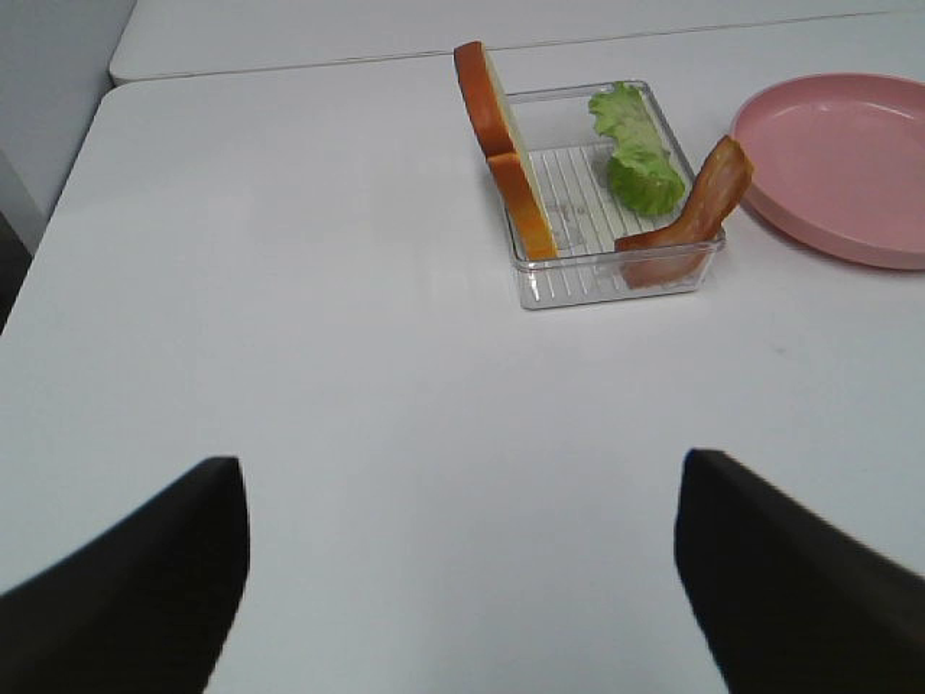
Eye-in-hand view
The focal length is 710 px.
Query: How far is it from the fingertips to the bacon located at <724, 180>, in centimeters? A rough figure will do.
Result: 38 cm
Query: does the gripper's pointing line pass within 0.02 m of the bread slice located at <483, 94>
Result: No
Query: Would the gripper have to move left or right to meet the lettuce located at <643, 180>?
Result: Right
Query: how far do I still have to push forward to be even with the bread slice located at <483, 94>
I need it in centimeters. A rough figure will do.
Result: 35 cm
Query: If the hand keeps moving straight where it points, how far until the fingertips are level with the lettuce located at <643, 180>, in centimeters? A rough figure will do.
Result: 39 cm
